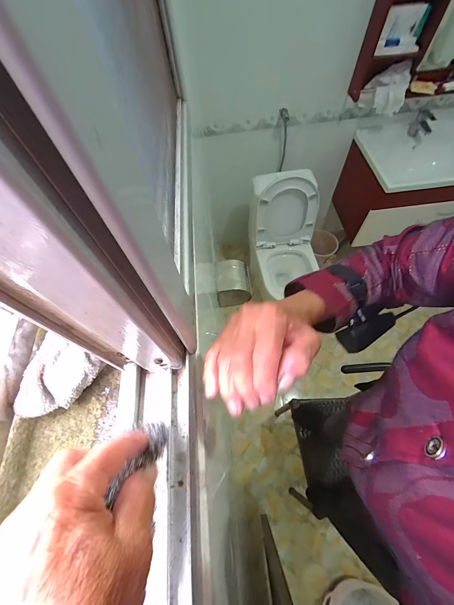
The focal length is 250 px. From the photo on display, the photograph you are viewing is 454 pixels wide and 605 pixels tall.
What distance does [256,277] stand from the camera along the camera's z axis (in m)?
2.12

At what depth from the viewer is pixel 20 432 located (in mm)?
263

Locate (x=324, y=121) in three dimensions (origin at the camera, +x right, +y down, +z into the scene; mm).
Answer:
(569, -1056, 1477)

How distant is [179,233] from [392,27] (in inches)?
58.40

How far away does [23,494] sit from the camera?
0.771 feet

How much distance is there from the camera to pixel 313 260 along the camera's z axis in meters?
1.76

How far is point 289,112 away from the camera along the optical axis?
1378 millimetres

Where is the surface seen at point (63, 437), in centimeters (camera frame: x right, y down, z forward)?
(-16.5, 13.5, 25.5)

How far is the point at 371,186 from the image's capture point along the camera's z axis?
1.39m

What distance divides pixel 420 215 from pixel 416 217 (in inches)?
0.87

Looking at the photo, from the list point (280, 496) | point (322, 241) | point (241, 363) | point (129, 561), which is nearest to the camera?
point (129, 561)

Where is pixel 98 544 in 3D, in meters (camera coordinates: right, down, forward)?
(-0.054, 0.101, 0.106)

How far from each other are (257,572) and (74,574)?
1.56m

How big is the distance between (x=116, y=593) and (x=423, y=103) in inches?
83.08

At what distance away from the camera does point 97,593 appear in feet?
0.31

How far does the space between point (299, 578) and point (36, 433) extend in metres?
1.56

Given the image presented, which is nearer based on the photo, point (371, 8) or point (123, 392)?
point (123, 392)

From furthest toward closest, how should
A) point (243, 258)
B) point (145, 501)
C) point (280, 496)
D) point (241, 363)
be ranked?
point (243, 258) > point (280, 496) > point (241, 363) > point (145, 501)

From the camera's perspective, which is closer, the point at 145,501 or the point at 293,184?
the point at 145,501

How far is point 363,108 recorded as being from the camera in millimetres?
1456

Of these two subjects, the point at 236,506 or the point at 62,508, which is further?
the point at 236,506

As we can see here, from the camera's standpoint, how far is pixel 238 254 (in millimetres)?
2179

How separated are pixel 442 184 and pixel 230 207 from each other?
4.103 feet
